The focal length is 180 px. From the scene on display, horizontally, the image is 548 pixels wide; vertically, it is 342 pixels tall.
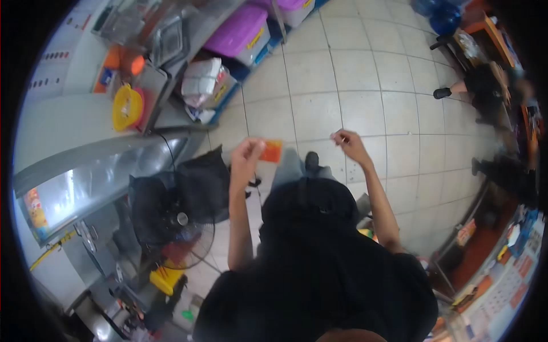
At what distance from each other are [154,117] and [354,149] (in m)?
0.90

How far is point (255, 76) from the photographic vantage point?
133.1 cm

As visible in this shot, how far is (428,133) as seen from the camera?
129.8 centimetres

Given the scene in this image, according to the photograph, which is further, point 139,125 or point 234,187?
point 139,125

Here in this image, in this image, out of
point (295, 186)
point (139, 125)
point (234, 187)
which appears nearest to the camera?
point (234, 187)

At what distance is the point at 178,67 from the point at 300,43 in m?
1.11

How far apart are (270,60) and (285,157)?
102.6 cm

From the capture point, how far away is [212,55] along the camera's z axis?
0.90 m

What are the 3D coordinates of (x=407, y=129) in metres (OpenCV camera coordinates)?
(1.177, -0.458, 1.305)

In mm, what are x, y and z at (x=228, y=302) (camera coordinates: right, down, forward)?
(-167, 378, 416)

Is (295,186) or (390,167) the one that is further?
(390,167)

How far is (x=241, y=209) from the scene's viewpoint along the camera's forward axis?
416 mm

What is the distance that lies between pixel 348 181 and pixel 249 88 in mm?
1203

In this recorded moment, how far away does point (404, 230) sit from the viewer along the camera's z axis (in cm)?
168.3

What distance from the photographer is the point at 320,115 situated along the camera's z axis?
4.518 ft

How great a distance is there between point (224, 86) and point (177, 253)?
6.192 ft

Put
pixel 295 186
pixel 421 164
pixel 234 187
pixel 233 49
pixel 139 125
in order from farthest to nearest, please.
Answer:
pixel 421 164
pixel 233 49
pixel 139 125
pixel 295 186
pixel 234 187

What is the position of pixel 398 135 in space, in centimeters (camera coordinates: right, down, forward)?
(107.1, -39.2, 134.6)

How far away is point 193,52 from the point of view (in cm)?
56.8

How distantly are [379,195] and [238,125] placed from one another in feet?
4.37

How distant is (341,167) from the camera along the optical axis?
146.1cm

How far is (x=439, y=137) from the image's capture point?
129.4 cm

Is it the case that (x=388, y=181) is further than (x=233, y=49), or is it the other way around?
(x=388, y=181)
